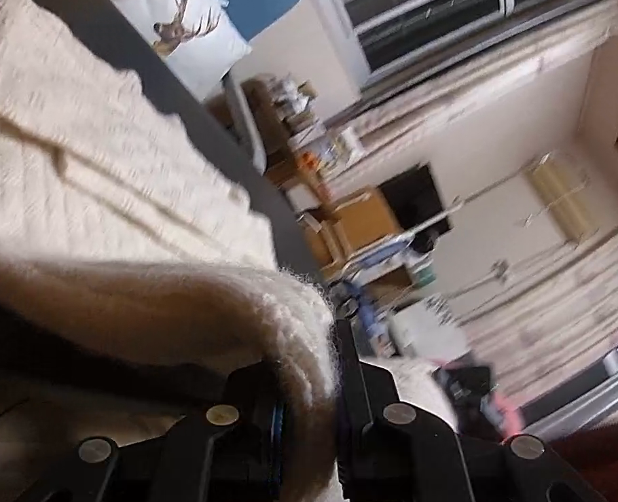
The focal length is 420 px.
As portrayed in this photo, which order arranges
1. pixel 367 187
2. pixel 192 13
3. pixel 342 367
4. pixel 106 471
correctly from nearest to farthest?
pixel 106 471, pixel 342 367, pixel 192 13, pixel 367 187

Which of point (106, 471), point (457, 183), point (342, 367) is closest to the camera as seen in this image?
point (106, 471)

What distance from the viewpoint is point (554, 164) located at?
3.176 m

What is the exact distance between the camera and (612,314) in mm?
2635

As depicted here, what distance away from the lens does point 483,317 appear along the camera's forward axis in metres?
3.099

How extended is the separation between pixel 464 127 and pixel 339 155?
1.135 m

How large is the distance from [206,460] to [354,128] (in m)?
2.056

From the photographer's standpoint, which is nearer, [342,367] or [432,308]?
[342,367]

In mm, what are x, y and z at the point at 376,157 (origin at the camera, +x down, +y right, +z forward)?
(-467, 340, 2043)

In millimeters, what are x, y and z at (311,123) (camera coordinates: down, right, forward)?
(-536, 10, 1704)

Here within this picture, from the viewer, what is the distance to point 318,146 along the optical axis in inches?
69.58

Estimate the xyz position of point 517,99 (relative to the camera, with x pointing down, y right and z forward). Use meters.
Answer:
(-1.019, 1.436, 2.481)

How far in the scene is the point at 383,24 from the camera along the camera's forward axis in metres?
1.798

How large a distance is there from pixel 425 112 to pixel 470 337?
6.295 feet

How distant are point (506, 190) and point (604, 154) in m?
1.013

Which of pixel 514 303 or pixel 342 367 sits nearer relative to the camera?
pixel 342 367

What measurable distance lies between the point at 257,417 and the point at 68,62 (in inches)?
14.17

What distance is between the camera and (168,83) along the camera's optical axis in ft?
2.034

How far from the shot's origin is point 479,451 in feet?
0.241

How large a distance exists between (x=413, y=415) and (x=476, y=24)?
245.3cm

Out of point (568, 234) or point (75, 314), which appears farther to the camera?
point (568, 234)

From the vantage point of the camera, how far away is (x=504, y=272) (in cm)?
313.0

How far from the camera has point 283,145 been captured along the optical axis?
5.157 feet
